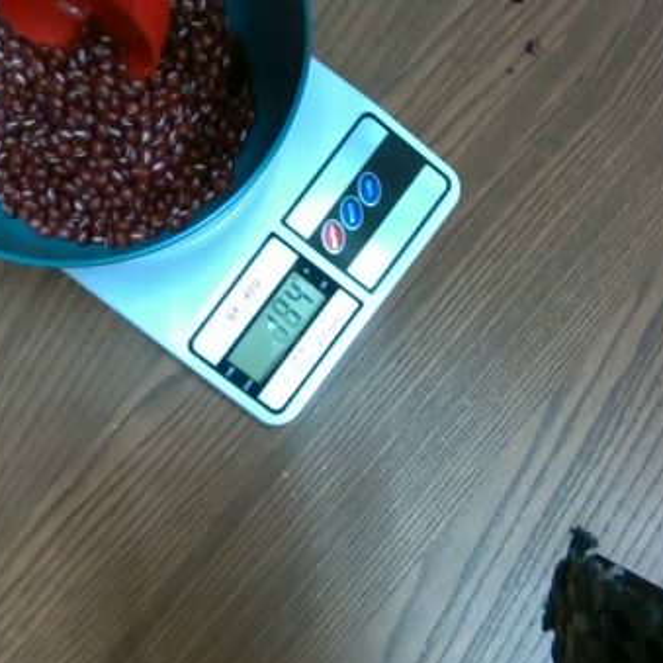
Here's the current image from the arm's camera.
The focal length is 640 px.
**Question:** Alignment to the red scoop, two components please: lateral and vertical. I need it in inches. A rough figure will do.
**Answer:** Needs 3 in to the left and 3 in up to point at the red scoop.

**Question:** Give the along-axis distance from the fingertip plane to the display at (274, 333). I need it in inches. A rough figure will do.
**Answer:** 8 in.

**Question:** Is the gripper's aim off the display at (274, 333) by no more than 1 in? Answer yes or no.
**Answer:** no

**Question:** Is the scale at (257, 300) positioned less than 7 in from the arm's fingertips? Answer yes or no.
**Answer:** no

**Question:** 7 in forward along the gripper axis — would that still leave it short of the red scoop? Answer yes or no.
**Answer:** yes

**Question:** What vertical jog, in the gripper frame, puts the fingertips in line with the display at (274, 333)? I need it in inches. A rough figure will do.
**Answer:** The up/down offset of the display at (274, 333) from the tool axis, in the end effector's frame, is 2 in down.

